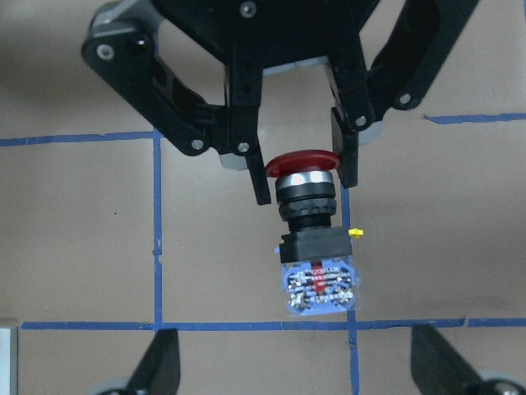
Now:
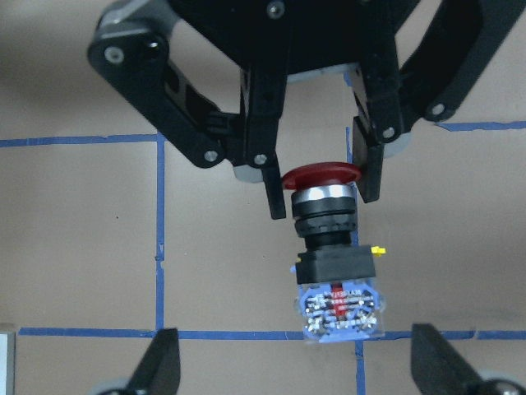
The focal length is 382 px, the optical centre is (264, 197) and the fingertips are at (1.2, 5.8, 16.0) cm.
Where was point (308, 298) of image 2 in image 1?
[290, 276]
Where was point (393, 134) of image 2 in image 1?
[365, 122]
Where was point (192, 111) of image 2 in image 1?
[179, 103]
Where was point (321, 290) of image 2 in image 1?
[302, 268]
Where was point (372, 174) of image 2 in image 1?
[349, 161]
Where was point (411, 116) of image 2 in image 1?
[381, 105]
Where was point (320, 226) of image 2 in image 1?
[301, 209]
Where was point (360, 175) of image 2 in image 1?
[338, 162]
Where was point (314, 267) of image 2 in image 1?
[296, 247]
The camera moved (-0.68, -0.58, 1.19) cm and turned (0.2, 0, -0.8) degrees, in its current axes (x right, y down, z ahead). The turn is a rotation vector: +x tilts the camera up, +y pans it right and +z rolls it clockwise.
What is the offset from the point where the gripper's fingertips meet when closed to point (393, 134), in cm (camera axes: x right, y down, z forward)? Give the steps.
In image 1: (365, 122)
Lens distortion: small
Corrected for the turn = (365, 122) rotated by (-0.2, 0, 0.8) degrees = (366, 125)
Shift in x = 366 − 393 = -27 px
Pixels from centre = 366 − 264 = 102 px
Depth = (focal length × move right − pixels from centre × move ahead) ÷ shift = (382 × (-0.68) − 102 × 1.19) ÷ (-27) = (-259.76 − 121.38) ÷ (-27) = -381.14 ÷ (-27) = 14.1 cm
Right of the camera = (x − centre x) × depth ÷ focal length = (393 − 264) × 14.1 ÷ 382 = 4.8 cm
Down from the camera = (y − centre y) × depth ÷ focal length = (134 − 197) × 14.1 ÷ 382 = -2.3 cm
Offset = (right, down, depth) − fingertips = (4.8, -2.3, 14.1) − (1.2, 5.8, 16.0) = (3.6, -8.1, -1.9) cm
If I closed now, would that point be between the fingertips? no
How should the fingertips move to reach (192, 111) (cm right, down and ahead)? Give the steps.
In image 1: (179, 103)
Lens distortion: small, but the point shifts too little to triangulate reliably
Depth by eye ≈ 14.5 cm
Right of the camera = (x − centre x) × depth ÷ focal length = (192 − 264) × 14.5 ÷ 382 = -2.7 cm
Down from the camera = (y − centre y) × depth ÷ focal length = (111 − 197) × 14.5 ÷ 382 = -3.3 cm
Offset = (right, down, depth) − fingertips = (-2.7, -3.3, 14.5) − (1.2, 5.8, 16.0) = (-3.9, -9.1, -1.5) cm
If I closed now, would that point be between the fingertips? no
